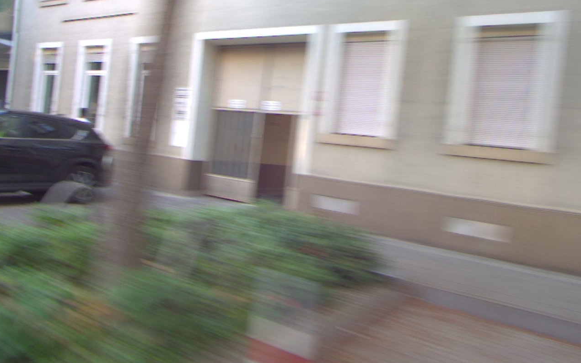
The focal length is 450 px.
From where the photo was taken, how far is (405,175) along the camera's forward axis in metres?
8.02

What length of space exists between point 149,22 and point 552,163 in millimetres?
6238

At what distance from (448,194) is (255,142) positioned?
6640mm

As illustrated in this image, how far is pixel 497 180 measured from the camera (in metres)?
7.19

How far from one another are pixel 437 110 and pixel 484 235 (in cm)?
214

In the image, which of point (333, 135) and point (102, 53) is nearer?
point (333, 135)

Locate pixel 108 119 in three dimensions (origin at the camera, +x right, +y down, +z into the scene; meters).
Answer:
(-5.09, -1.69, 12.65)

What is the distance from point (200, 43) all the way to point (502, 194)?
735 centimetres

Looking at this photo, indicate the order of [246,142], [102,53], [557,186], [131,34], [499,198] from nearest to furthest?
1. [557,186]
2. [499,198]
3. [246,142]
4. [131,34]
5. [102,53]

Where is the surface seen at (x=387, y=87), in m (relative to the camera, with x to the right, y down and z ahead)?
(1.81, -1.70, 8.35)

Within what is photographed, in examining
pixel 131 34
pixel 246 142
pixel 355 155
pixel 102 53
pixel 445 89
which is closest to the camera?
pixel 445 89

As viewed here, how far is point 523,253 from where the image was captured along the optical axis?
6.94 m

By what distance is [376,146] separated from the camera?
325 inches

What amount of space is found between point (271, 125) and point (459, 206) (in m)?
7.26

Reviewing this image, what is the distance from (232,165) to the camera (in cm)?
1108

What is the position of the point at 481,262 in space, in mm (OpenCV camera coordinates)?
(2908, 1184, 6895)

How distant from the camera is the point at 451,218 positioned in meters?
7.53

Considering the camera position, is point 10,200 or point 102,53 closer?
point 10,200

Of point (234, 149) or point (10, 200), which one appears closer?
point (10, 200)

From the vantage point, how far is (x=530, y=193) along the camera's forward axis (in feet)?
22.8

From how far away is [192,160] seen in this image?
11010mm

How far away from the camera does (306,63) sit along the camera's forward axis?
9903 millimetres

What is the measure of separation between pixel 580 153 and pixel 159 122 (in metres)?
6.27
